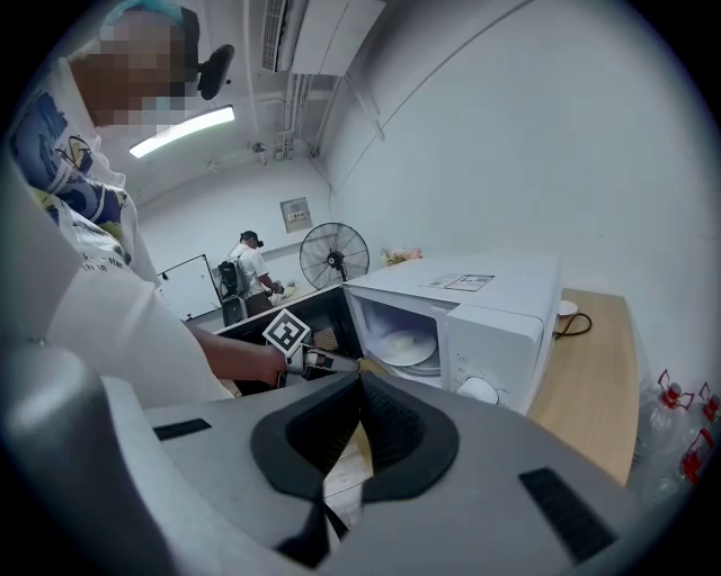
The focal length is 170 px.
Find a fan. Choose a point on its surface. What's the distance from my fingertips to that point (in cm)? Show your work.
Where the fingertips would meet: pixel (350, 367), depth ≈ 10.7 cm
Fan: pixel (334, 252), depth ≈ 178.0 cm
Ahead = object depth - fingertip depth = 178.0 - 10.7 = 167.3 cm
Right of the fingertips ≈ -28.0 cm
Down from the fingertips ≈ -42.3 cm
Straight-line distance = sqrt(ahead^2 + right^2 + down^2) = sqrt(167.3^2 + (-28.0)^2 + (-42.3)^2) = 174.8 cm
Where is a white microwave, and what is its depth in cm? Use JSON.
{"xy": [487, 311], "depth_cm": 13.1}
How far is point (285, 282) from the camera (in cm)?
262.9
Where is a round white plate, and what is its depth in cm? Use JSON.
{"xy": [407, 347], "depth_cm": 41.1}
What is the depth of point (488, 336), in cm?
11.5
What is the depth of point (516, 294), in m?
0.138
